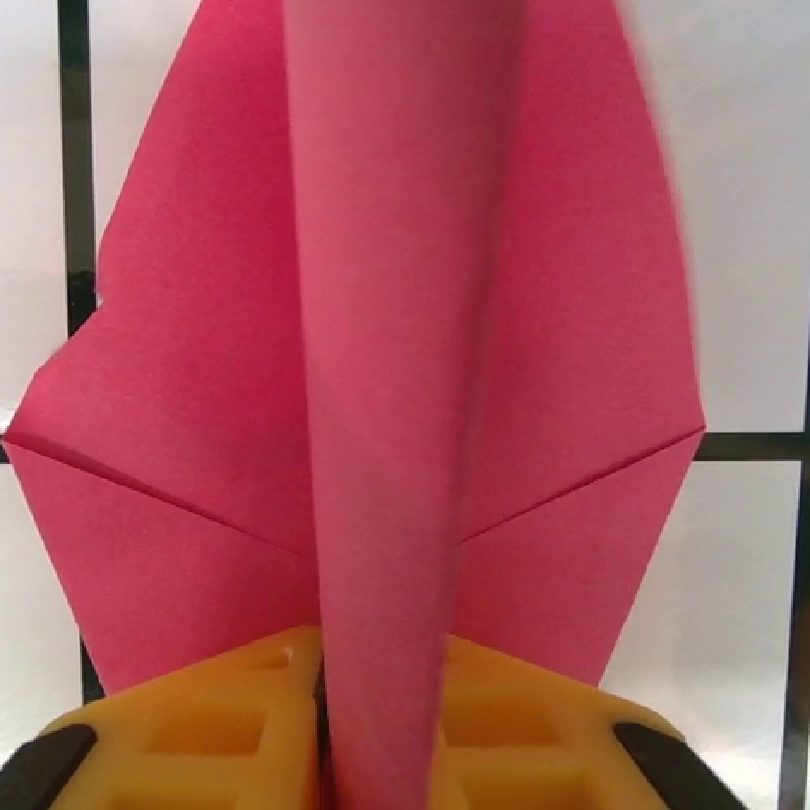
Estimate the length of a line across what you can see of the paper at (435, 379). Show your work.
Actual size ≈ 8.3 cm
Edge pixels: (106, 231), (677, 488)
Size in the image = √((677 − 106)² + (488 − 231)²) = 626 px
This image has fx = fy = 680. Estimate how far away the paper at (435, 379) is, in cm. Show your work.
Distance from the camera = focal length × actual size ÷ size in the image = 680 × 8.3 ÷ 626 = 9.0 cm
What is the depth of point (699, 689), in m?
0.10
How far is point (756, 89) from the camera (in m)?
0.09
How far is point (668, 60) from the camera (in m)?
0.09
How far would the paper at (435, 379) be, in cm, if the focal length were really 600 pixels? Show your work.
Distance from the camera = focal length × actual size ÷ size in the image = 600 × 8.3 ÷ 626 = 8.0 cm
